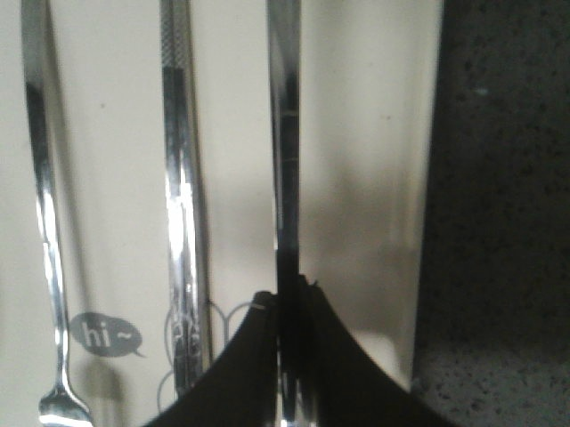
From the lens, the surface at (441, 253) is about 130 mm away.
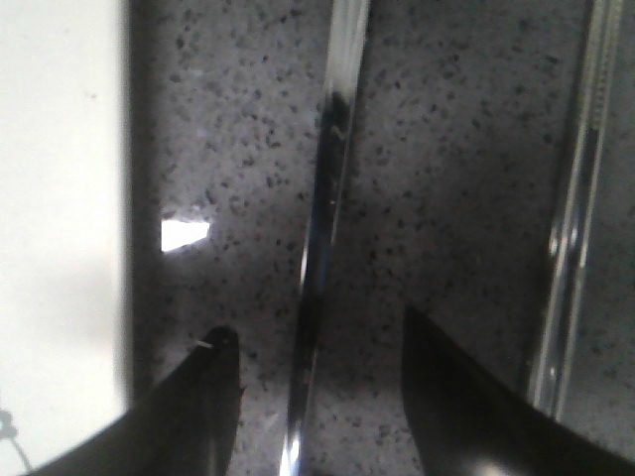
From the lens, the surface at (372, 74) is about 122 mm away.
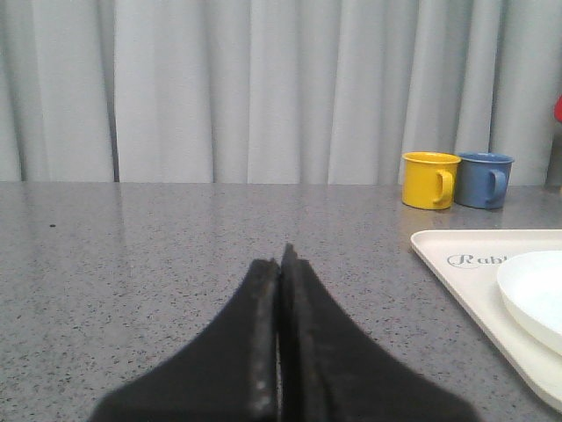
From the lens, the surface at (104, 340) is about 293 mm away.
